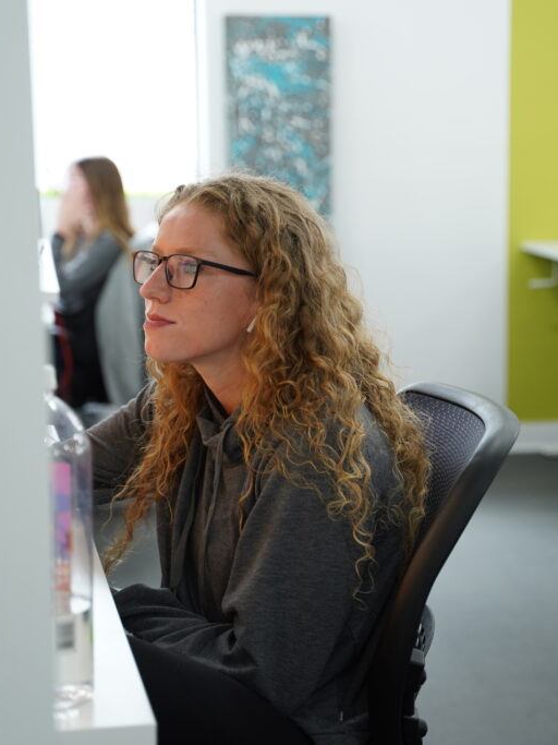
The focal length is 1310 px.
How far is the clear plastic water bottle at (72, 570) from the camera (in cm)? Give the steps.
Endpoints: (65, 403), (76, 708)
Actual size: about 22.2 cm
Size in pixels = sqrt((76 - 65)^2 + (708 - 403)^2) = 305 px
Depth = focal length * actual size / size in pixels = 1310 * 22.2 / 305 = 95.4 cm
